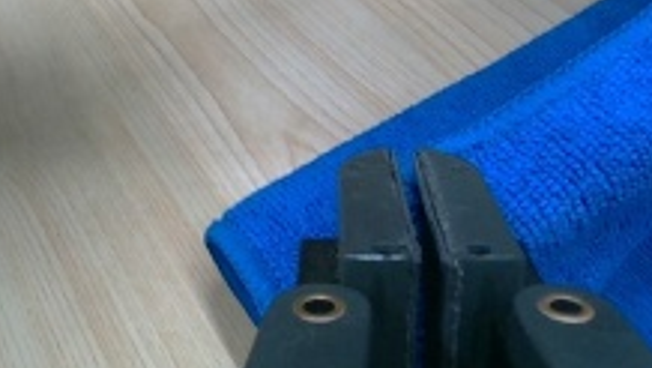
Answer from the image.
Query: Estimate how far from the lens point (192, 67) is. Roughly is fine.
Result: 9 inches
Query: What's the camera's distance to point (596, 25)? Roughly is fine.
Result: 9 inches
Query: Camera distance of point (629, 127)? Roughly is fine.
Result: 5 inches
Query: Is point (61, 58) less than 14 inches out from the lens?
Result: yes
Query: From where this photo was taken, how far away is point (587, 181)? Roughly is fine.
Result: 5 inches
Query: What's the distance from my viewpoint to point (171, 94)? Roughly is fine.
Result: 9 inches
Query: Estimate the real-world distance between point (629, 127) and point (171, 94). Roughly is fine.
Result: 6 inches
